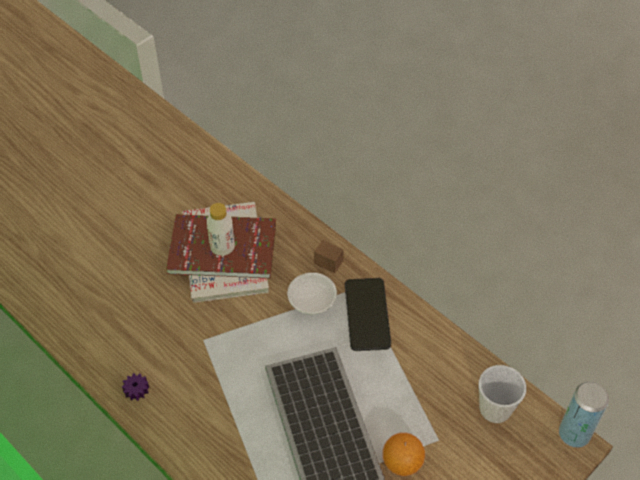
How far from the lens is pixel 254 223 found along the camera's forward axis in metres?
1.879

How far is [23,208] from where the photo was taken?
6.352ft

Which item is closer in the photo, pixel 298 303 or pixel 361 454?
pixel 361 454

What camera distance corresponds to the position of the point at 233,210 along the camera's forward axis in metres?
1.915

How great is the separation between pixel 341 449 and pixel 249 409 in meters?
0.175

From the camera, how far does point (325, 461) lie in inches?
63.07

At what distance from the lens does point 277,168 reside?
3255 millimetres

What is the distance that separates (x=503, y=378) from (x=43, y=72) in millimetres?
1202

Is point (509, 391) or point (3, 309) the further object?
point (3, 309)

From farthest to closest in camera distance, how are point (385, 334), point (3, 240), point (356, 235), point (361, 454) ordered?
point (356, 235) > point (3, 240) > point (385, 334) > point (361, 454)

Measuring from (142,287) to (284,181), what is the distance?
1439 millimetres

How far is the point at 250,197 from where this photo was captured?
195.5 centimetres

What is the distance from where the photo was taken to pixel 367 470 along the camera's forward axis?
1.594 meters

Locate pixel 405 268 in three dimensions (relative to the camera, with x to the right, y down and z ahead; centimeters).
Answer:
(26.0, 8.7, 301.4)

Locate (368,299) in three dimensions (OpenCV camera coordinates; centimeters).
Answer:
(8.8, 10.8, 180.0)

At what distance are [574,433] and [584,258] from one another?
1517mm

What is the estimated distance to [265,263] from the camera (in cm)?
182.3

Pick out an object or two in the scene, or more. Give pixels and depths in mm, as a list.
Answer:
- gear (135, 387): 1679 mm
- keyboard (322, 418): 1650 mm
